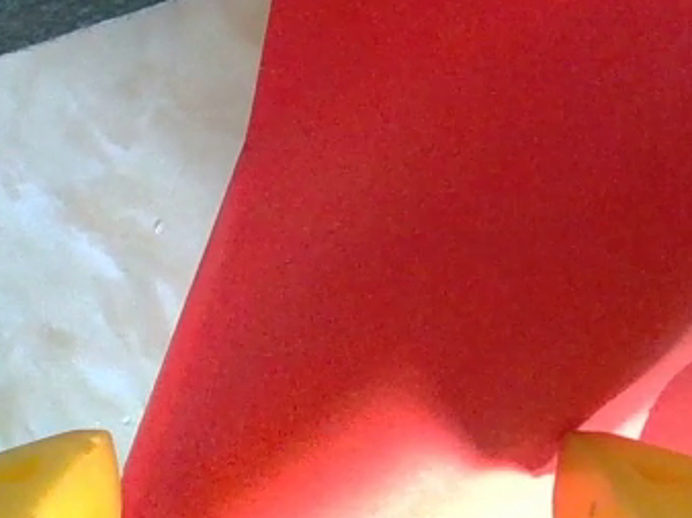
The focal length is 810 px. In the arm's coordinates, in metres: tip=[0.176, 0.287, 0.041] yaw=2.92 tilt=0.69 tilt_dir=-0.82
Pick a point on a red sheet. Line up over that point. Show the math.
Red sheet: at (572, 103)
Going straight down, the gripper lands at: (429, 411)
Gap right in the image ≈ 0.016 m
Gap up in the image ≈ 0.043 m
Image right, in the arm's axes = (cos(yaw), sin(yaw)) = (cos(2.92), sin(2.92)) = (-0.976, 0.220)
Image up, in the arm's axes = (-sin(yaw), cos(yaw)) = (-0.220, -0.976)
Move = gap right × image right + gap up × image up = 0.016 × (-0.976, 0.220) + 0.043 × (-0.220, -0.976) = (-0.025, -0.038) m
Target = tip + move = (0.176, 0.287) + (-0.025, -0.038) = (0.151, 0.249) m
Distance to move = √((-0.025)² + (-0.038)²) = 0.045 m
Lined up before moving (within 0.02 m)? 0.045 ≥ 0.02, so no
